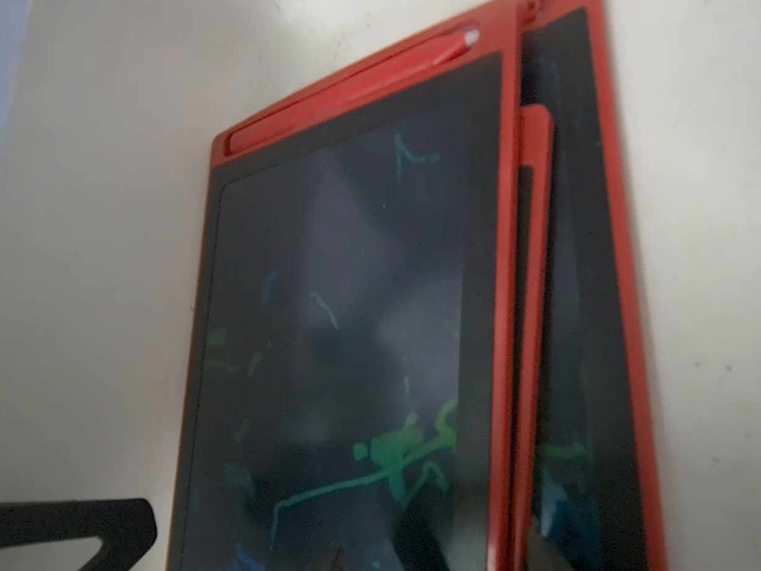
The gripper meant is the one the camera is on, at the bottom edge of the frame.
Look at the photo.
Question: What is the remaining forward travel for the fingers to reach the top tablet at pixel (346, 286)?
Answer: About 0.057 m

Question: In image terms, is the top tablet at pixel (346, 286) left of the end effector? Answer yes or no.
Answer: Yes

